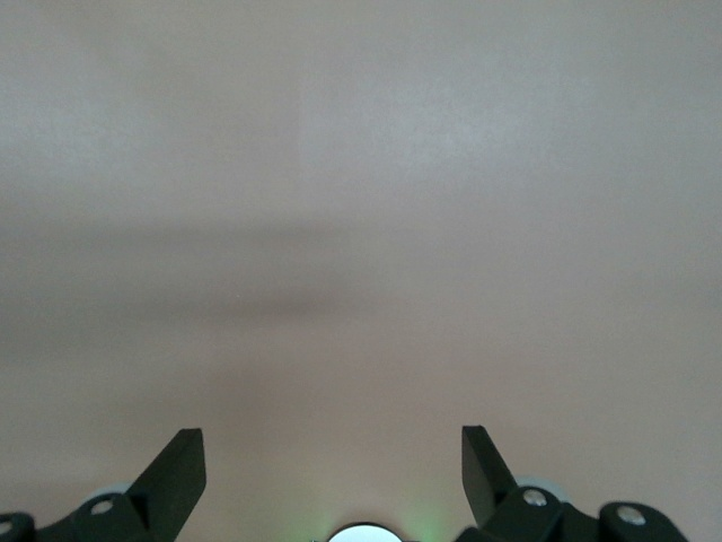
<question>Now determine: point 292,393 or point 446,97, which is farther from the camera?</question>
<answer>point 292,393</answer>
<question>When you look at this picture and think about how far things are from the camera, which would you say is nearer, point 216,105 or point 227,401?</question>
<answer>point 216,105</answer>
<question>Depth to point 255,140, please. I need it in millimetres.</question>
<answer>592</answer>
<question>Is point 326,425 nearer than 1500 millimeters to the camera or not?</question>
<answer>Yes</answer>
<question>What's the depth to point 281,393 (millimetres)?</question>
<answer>680</answer>
